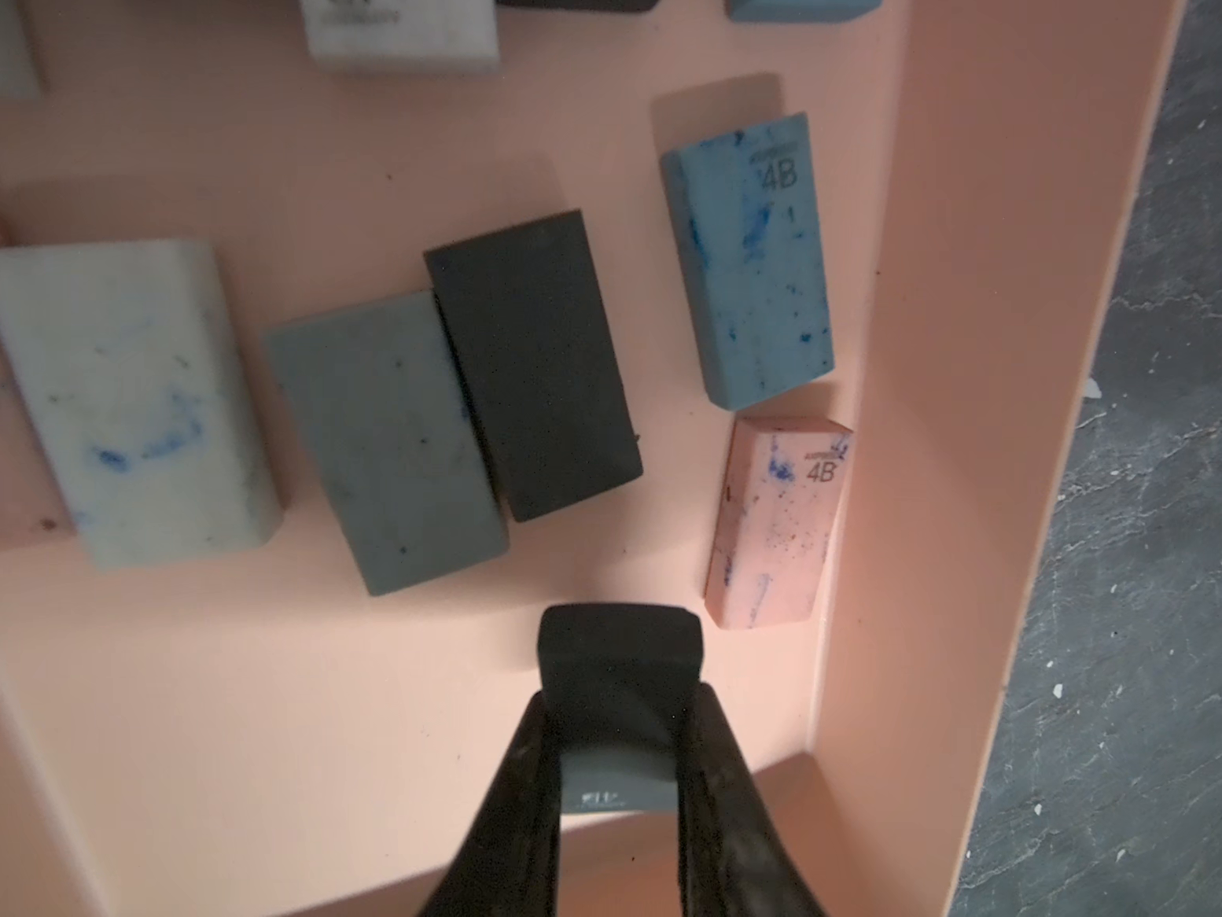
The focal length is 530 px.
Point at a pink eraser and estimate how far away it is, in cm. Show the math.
Position in the image: (778, 521)
Edge pixels: (760, 626), (797, 418)
Size in pixels = sqrt((797 - 760)^2 + (626 - 418)^2) = 211 px
Real size ≈ 4.5 cm
Depth = focal length * real size / size in pixels = 530 * 4.5 / 211 = 11.3 cm
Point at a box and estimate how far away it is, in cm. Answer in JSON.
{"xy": [957, 382], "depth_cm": 9.3}
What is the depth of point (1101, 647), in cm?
17.1
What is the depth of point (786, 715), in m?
0.140
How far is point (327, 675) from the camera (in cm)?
10.2
